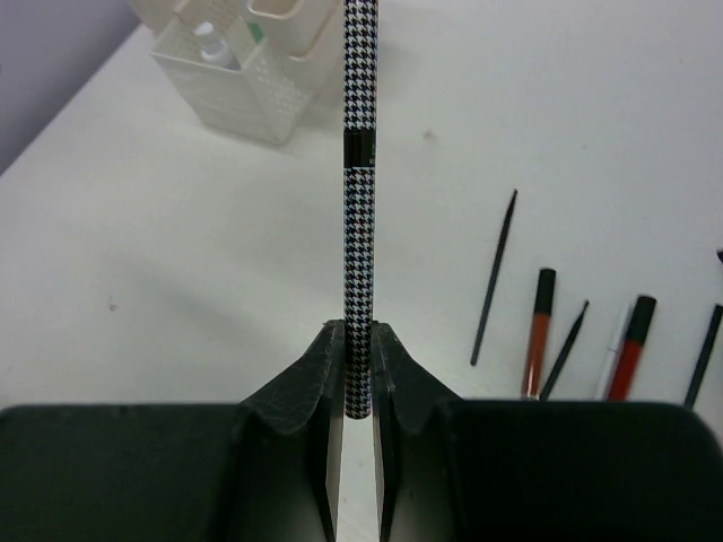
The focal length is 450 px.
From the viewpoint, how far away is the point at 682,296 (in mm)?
327

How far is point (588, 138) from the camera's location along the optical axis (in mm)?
398

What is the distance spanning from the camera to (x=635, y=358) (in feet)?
1.013

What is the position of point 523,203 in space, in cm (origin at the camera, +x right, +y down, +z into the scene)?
(14.4, -5.7, 38.5)

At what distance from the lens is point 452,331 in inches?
13.93

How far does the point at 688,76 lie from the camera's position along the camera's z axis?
15.84 inches

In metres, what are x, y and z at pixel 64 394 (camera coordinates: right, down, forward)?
(-0.270, 0.116, 0.406)

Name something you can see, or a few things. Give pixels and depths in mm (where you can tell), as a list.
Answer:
- black-and-white houndstooth pencil [359, 181]: 132 mm
- white compartmented box [243, 68]

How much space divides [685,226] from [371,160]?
0.334 m

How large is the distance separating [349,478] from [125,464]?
12.82 inches

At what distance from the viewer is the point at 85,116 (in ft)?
1.873

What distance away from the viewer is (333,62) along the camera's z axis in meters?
0.452

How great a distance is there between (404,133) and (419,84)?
6.7cm

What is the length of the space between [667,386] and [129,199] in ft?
1.735

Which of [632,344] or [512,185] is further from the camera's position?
[512,185]

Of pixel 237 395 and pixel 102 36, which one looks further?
pixel 102 36

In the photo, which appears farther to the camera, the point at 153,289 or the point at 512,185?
the point at 153,289

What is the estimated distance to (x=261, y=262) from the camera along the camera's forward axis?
1.375 feet
